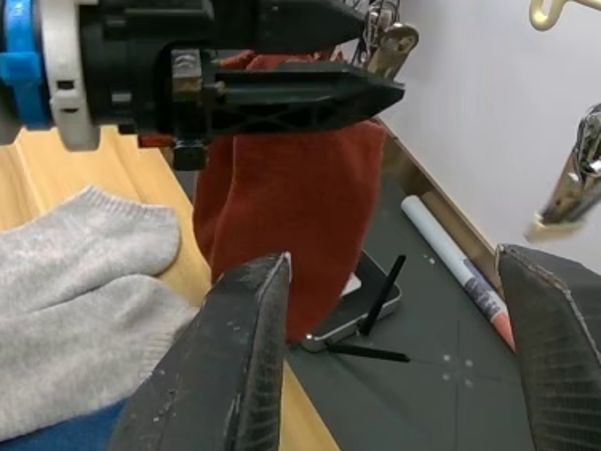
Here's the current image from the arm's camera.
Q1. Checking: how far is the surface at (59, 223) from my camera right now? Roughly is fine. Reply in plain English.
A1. The depth at the surface at (59, 223) is 43 cm.

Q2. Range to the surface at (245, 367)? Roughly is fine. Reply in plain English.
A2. The surface at (245, 367) lies at roughly 7 cm from the camera.

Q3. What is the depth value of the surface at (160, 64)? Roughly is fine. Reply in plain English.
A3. Along the camera's viewing axis, the surface at (160, 64) is 21 cm out.

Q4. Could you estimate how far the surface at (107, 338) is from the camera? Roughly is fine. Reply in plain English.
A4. Along the camera's viewing axis, the surface at (107, 338) is 37 cm out.

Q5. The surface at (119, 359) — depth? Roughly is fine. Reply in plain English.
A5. The camera sees the surface at (119, 359) at a depth of 36 cm.

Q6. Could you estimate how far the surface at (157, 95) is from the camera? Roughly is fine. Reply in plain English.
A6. The distance between the lens and the surface at (157, 95) is 22 cm.

